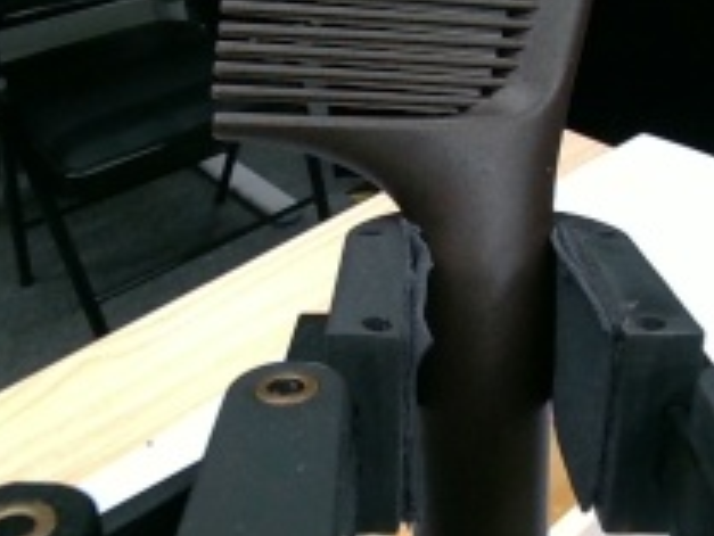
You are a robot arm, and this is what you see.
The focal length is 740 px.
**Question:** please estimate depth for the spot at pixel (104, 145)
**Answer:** Roughly 1011 mm.

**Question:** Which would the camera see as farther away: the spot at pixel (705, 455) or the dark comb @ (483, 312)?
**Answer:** The dark comb @ (483, 312).

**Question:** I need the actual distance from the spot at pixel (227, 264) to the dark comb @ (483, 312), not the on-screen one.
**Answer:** Roughly 1397 mm.

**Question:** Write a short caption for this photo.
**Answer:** Robot gripper holding a dark comb-like tool

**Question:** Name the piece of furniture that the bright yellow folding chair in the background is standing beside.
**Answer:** The folding chair is black, beside a table.

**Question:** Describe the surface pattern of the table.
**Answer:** The table has a pale, light-coloured wood grain.

